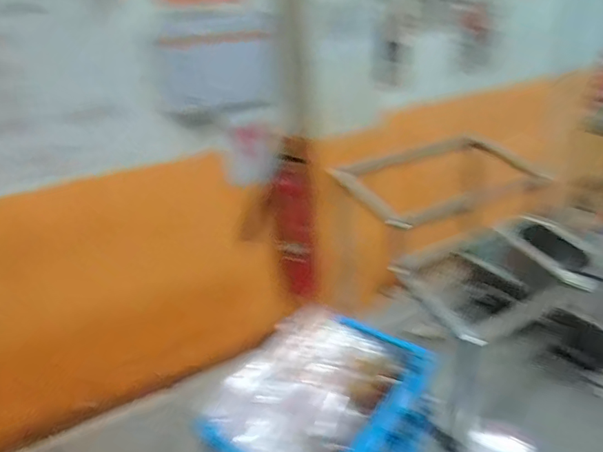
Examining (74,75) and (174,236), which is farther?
(174,236)

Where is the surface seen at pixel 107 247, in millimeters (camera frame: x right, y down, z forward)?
(-858, 96, 2078)

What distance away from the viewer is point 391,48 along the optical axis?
2147 mm

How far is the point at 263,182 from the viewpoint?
191.6cm

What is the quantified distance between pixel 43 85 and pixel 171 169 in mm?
573

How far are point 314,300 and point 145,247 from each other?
78.6 cm

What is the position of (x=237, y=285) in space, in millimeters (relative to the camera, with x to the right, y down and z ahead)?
(-290, 270, 2136)

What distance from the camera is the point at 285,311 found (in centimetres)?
212.9

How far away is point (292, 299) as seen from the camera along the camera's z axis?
83.16 inches

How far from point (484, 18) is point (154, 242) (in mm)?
1922

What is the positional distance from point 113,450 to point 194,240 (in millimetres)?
1213

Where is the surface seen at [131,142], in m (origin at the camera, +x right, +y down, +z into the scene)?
(-0.693, -0.339, 1.926)

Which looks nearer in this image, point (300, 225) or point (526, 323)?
point (526, 323)

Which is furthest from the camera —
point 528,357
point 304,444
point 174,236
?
point 174,236

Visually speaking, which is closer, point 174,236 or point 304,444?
point 304,444

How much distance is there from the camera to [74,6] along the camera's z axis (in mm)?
1685

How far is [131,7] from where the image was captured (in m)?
1.737

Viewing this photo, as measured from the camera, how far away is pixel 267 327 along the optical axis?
2155mm

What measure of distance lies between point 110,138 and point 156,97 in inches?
10.09

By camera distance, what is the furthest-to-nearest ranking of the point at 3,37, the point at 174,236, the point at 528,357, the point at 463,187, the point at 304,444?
the point at 174,236
the point at 3,37
the point at 463,187
the point at 528,357
the point at 304,444

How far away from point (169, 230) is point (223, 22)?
0.881m

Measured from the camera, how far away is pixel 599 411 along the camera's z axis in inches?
34.49

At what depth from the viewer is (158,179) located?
6.339ft
